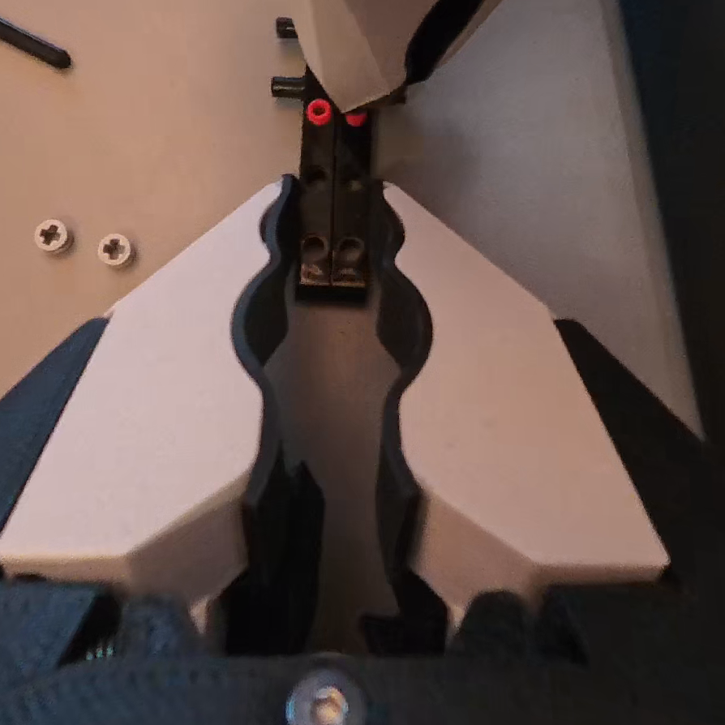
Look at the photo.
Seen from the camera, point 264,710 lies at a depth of 5.4cm.
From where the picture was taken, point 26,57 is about 14.9cm away.
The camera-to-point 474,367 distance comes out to 8.8cm.
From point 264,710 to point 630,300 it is 12.7cm.
